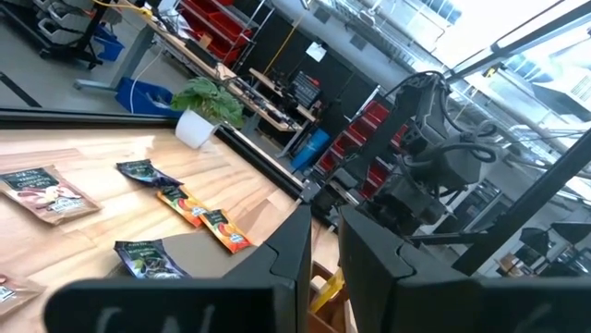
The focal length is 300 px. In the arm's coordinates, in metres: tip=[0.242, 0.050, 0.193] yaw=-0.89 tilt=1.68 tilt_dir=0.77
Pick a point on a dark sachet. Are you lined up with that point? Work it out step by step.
Dark sachet: pixel (138, 170)
Where the gripper would land if lowered straight down: below the picture
Error right in the picture ≈ -0.157 m
Error up in the picture ≈ 0.313 m
Picture right, in the arm's axes = (cos(yaw), sin(yaw)) = (cos(-0.89), sin(-0.89)) = (0.629, -0.777)
Picture up, in the arm's axes = (-sin(yaw), cos(yaw)) = (0.777, 0.629)
Move = error right × picture right + error up × picture up = -0.157 × (0.629, -0.777) + 0.313 × (0.777, 0.629) = (0.144, 0.319) m
New position = tip + move = (0.242, 0.050) + (0.144, 0.319) = (0.386, 0.369) m
Length of the move = √(0.144² + 0.319²) = 0.350 m
Lined up (within 0.02 m)? 0.350 ≥ 0.02, so no
